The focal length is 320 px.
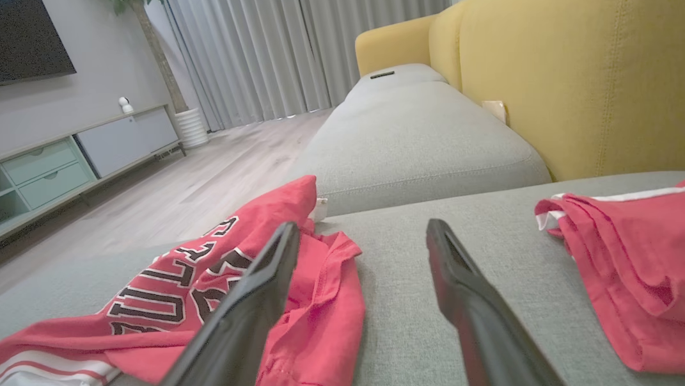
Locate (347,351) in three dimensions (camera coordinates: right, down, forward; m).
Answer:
(0.003, 0.099, 0.192)

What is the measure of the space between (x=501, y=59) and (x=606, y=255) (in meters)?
0.786

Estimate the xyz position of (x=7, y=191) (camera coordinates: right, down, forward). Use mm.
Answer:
(-1778, -11, 1687)

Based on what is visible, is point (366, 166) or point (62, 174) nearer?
point (366, 166)

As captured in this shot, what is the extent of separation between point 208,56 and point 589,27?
4.001 meters

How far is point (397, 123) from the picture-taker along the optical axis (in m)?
0.835

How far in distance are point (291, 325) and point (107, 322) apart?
16.2 centimetres

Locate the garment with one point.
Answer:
(204,307)

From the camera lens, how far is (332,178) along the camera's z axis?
2.106ft

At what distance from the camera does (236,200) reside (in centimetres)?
165.4

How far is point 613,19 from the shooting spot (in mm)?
402

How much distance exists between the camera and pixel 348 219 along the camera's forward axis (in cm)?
40.8

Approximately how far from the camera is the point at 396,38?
2573mm

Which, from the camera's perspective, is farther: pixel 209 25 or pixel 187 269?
pixel 209 25

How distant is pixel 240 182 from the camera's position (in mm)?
1932

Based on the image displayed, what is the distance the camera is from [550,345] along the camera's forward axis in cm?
18.4

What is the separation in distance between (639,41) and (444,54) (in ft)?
4.689

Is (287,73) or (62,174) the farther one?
(287,73)
